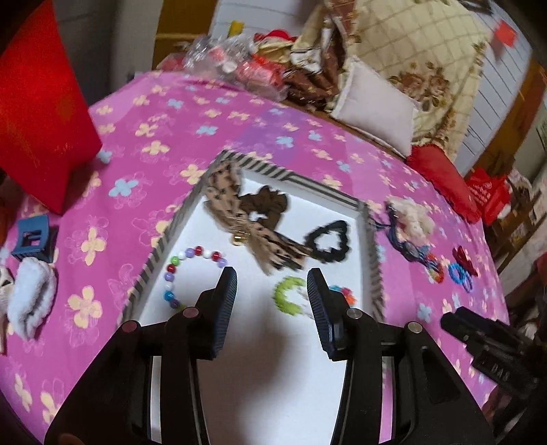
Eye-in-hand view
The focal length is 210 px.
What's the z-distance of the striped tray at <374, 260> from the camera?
23.0 cm

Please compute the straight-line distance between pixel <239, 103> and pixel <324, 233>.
41.7 cm

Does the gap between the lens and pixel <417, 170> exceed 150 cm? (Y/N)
N

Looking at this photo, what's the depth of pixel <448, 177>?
59.5 cm

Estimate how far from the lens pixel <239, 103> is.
48.3 cm

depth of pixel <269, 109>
50.7 cm

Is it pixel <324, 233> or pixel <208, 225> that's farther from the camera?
pixel <324, 233>

